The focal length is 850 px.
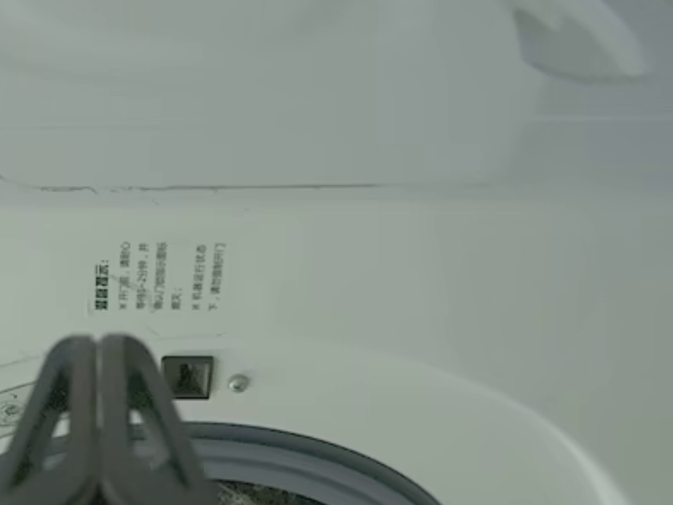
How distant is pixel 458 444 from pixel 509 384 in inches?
2.33

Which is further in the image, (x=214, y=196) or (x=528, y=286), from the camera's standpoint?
(x=528, y=286)

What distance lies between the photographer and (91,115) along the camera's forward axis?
0.33 meters

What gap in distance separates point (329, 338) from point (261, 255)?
0.05 metres

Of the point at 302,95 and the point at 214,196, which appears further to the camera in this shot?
the point at 302,95

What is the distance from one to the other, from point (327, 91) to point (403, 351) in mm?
116

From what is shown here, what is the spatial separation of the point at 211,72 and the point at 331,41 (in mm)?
78

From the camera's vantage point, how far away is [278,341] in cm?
33.4

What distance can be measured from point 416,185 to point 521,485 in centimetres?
19.4

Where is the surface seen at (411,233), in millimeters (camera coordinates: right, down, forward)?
(25, -7, 320)

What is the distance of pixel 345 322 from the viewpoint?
33.3cm

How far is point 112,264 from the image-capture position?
296 millimetres

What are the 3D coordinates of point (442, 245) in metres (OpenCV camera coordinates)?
(0.036, -0.002, 0.325)

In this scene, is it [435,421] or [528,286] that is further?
[435,421]

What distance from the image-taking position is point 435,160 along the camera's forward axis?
1.084ft

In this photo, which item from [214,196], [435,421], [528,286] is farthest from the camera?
[435,421]

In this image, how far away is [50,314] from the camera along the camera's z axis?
0.983ft

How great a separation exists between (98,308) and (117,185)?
0.162 feet

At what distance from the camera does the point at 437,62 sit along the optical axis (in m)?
0.42

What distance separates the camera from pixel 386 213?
31.2 cm

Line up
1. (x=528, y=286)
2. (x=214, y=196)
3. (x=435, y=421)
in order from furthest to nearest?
(x=435, y=421), (x=528, y=286), (x=214, y=196)

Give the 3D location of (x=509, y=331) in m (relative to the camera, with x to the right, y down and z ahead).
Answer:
(0.064, 0.031, 0.354)

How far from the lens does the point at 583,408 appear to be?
0.39 m
